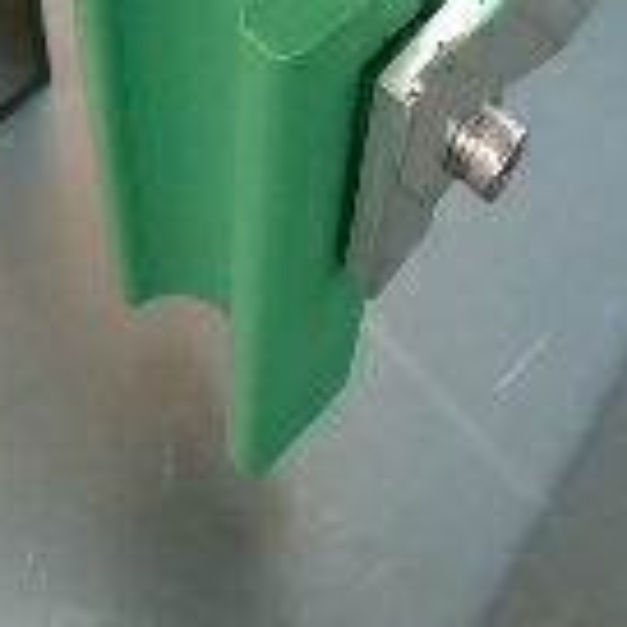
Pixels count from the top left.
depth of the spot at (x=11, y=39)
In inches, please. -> 10.2 inches
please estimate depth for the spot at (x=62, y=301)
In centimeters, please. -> 23.2 centimeters
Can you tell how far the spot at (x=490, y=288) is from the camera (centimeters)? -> 26.6 centimeters
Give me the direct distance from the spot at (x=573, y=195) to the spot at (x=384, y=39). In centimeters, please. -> 19.7 centimeters
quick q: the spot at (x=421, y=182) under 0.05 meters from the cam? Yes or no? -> no
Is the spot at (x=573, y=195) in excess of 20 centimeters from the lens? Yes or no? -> yes
